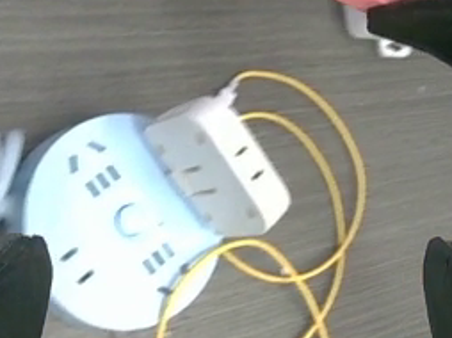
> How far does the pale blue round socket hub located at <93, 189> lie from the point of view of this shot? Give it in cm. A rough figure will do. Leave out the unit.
31
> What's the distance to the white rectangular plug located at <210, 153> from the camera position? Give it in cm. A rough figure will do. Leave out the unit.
29
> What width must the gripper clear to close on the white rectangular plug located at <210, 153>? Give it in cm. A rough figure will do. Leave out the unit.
7
